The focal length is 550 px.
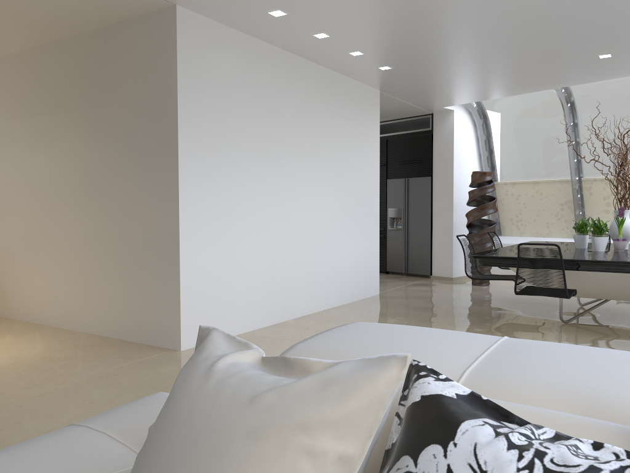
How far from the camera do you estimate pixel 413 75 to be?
22.6 feet

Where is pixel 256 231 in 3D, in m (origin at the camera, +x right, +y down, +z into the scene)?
(-0.59, -0.05, 5.47)

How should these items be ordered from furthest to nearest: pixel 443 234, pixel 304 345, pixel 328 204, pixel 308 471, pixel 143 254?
1. pixel 443 234
2. pixel 328 204
3. pixel 143 254
4. pixel 304 345
5. pixel 308 471

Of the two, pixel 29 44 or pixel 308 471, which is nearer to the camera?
pixel 308 471

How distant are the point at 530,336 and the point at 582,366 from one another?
4.33 metres

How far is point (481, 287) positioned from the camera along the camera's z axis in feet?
28.1

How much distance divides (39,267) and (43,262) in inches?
4.5

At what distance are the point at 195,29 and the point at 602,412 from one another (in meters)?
4.57

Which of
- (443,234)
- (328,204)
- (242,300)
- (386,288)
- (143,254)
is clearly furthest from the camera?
(443,234)

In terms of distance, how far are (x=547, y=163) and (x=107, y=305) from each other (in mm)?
7441

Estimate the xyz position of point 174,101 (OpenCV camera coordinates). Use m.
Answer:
(-1.18, -1.13, 4.58)

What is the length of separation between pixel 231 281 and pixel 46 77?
9.35 ft

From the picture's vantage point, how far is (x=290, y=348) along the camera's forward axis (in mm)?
1388

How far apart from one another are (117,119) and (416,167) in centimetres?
605

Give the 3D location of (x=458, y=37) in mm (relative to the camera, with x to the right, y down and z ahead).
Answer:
(1419, -1966, 5390)

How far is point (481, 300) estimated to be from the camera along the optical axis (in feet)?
23.9

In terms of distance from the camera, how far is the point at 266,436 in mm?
796

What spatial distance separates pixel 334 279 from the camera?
22.3 feet

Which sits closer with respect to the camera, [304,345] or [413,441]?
[413,441]

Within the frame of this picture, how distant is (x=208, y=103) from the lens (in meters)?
4.87

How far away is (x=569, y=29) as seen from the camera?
5.18 meters

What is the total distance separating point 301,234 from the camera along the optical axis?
20.2 feet

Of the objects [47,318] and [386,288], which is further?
[386,288]
